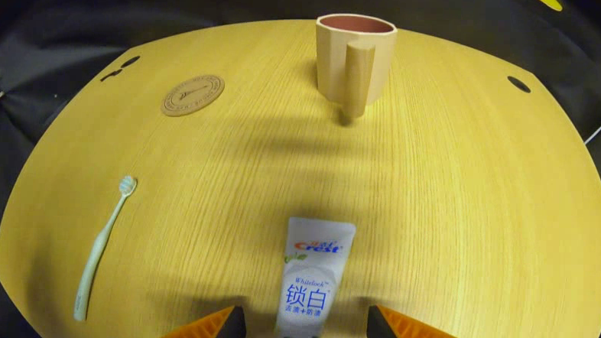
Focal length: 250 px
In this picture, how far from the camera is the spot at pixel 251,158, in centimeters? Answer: 22.0 centimeters.
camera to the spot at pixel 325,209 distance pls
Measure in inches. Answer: 7.3 inches.
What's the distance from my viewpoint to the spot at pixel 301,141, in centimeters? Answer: 22.8 centimeters.
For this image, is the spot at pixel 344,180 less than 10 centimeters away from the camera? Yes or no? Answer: No.
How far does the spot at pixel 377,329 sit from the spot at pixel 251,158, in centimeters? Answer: 18.4 centimeters.
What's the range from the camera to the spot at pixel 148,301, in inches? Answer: 5.6 inches.
